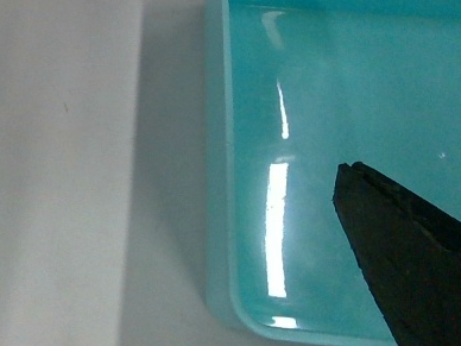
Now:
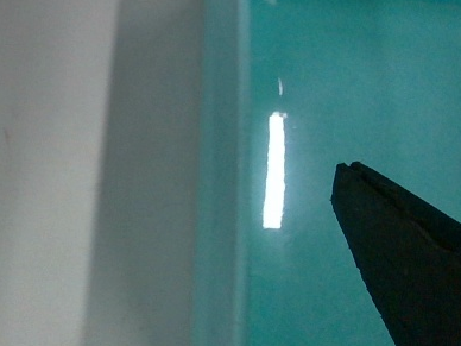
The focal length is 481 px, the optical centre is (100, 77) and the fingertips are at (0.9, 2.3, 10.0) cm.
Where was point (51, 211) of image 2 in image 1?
[101, 156]
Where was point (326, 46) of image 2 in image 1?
[292, 46]
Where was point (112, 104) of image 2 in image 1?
[141, 85]
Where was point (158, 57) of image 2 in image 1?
[172, 54]
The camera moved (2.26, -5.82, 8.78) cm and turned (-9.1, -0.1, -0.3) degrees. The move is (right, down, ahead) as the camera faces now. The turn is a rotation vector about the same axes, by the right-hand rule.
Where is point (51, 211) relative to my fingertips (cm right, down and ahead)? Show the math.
Same point in image 1: (101, 156)
Lens distortion: small
Corrected for the turn = (101, 156) rotated by (9.1, 0.1, 0.3) degrees = (102, 79)
Disparity in y = 79 - 211 = -132 px
Pixels from centre = 79 - 77 = 2 px
Depth = (focal length * move down - pixels from centre * move ahead) / disparity = (481 * (-5.82) - 2 * 8.78) / (-132) = (-2799.42 - 17.56) / (-132) = -2816.98 / (-132) = 21.3 cm
Right of the camera = (x - centre x) * depth / focal length = (51 - 100) * 21.3 / 481 = -2.2 cm
Down from the camera = (y - centre y) * depth / focal length = (211 - 77) * 21.3 / 481 = 5.9 cm
Offset = (right, down, depth) - fingertips = (-2.2, 5.9, 21.3) - (0.9, 2.3, 10.0) = (-3.1, 3.6, 11.3) cm
Would the fingertips close on that exact spot? no
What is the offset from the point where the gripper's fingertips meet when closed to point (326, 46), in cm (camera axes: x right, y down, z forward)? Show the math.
Same point in image 1: (292, 46)
Lens distortion: small
Corrected for the turn = (292, 46) rotated by (9.1, 0.1, 0.3) degrees = (298, -31)
Disparity in y = -31 - 46 = -77 px
Pixels from centre = -31 - 77 = -108 px
Depth = (focal length * move down - pixels from centre * move ahead) / disparity = (481 * (-5.82) - (-108) * 8.78) / (-77) = (-2799.42 - (-948.24)) / (-77) = -1851.18 / (-77) = 24.0 cm
Right of the camera = (x - centre x) * depth / focal length = (326 - 100) * 24.0 / 481 = 11.3 cm
Down from the camera = (y - centre y) * depth / focal length = (46 - 77) * 24.0 / 481 = -1.5 cm
Offset = (right, down, depth) - fingertips = (11.3, -1.5, 24.0) - (0.9, 2.3, 10.0) = (10.4, -3.8, 14.0) cm
Would the fingertips close on that exact spot? no
